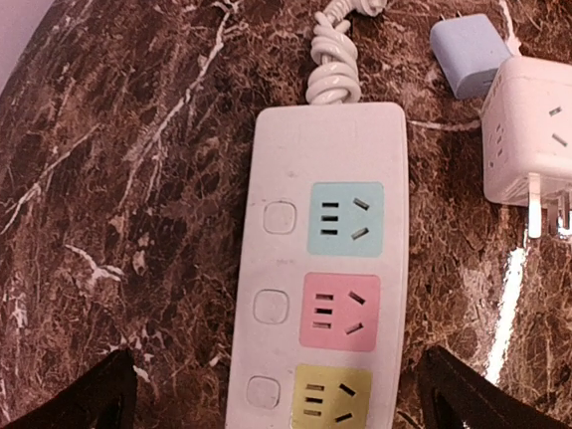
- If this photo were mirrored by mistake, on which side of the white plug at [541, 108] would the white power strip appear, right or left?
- Right.
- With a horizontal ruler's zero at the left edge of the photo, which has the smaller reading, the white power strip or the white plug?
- The white power strip.
